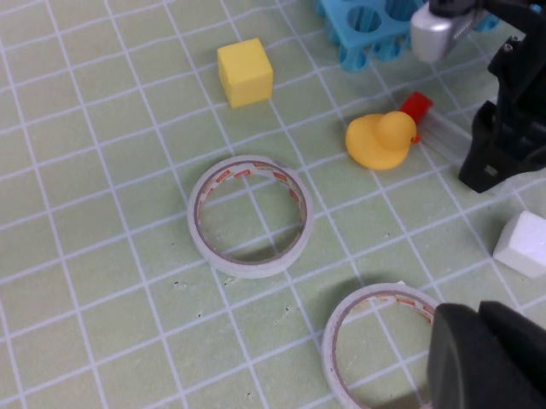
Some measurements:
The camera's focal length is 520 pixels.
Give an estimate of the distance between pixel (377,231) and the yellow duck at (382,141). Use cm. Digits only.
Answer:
7.0
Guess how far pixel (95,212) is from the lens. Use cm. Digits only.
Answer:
40.4
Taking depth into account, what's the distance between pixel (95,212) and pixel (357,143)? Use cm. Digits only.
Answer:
21.3
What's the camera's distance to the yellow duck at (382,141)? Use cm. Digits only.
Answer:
40.5
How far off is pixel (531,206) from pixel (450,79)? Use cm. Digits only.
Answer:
13.4
